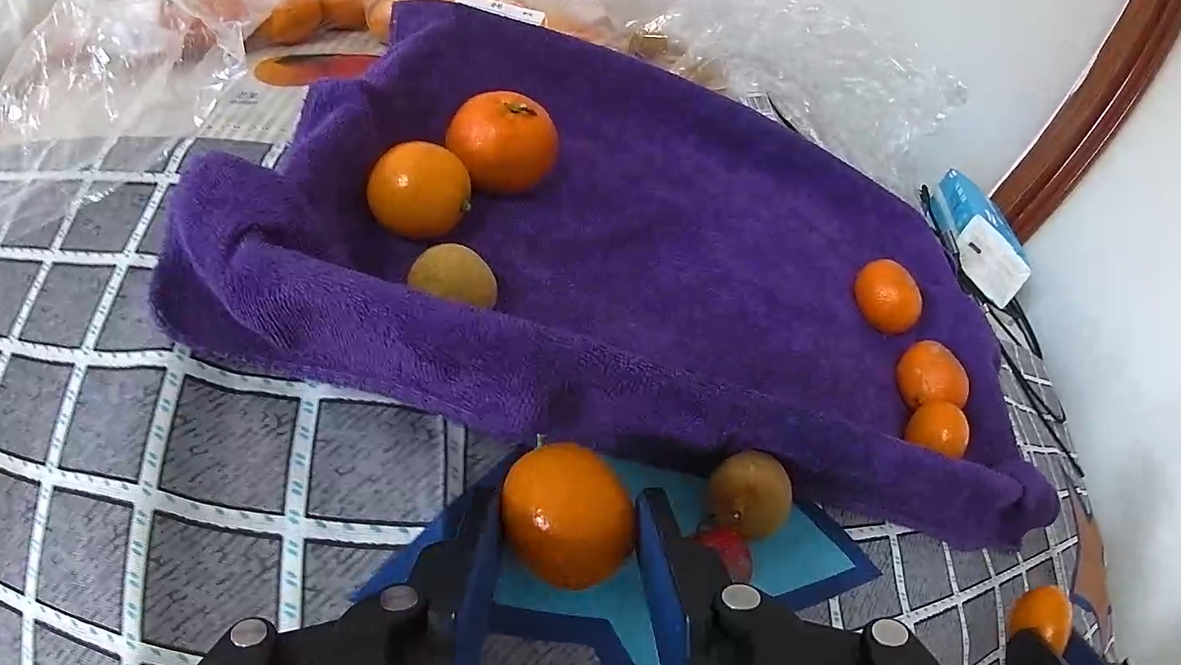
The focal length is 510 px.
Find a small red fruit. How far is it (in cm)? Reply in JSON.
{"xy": [738, 550], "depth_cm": 12.4}
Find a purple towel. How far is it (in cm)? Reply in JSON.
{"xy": [678, 316], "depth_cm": 18.2}
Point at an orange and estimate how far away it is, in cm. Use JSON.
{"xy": [568, 520], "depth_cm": 10.6}
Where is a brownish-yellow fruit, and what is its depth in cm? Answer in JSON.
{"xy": [751, 494], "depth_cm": 13.3}
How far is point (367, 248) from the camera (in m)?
0.14
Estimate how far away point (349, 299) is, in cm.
10.7
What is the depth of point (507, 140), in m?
0.16
